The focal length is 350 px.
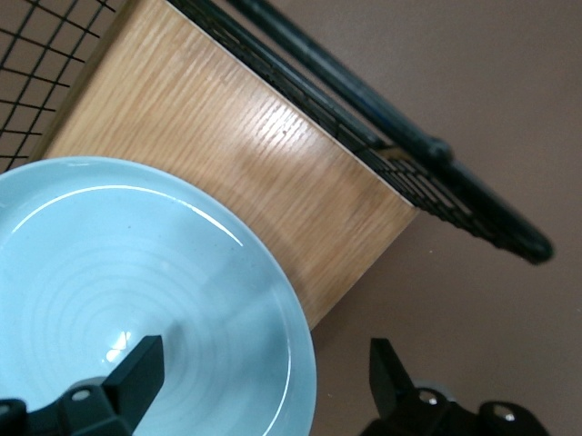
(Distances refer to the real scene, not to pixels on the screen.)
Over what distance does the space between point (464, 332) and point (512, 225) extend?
0.978 ft

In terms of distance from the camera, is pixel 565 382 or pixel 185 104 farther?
pixel 565 382

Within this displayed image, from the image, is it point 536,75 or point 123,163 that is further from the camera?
point 536,75

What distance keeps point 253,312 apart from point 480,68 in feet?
0.871

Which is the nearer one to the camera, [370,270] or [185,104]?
[185,104]

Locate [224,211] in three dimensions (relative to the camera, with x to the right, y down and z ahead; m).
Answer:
(-0.029, -0.003, 0.147)

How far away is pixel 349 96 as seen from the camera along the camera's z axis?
0.061 metres

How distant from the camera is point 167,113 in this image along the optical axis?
0.154 metres

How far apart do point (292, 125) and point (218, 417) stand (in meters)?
0.142

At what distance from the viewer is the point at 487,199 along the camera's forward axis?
0.201 ft

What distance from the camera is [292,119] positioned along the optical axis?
0.497 ft

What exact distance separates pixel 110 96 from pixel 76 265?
80 mm

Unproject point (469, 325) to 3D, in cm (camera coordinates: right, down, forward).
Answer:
(15.9, 9.6, 31.5)

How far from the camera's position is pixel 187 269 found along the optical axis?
0.523ft

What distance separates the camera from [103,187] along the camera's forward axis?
154mm

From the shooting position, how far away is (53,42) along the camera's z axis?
0.311 meters

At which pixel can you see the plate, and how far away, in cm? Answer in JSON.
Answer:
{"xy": [136, 290], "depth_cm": 16.4}

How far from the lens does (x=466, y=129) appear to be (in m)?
0.290
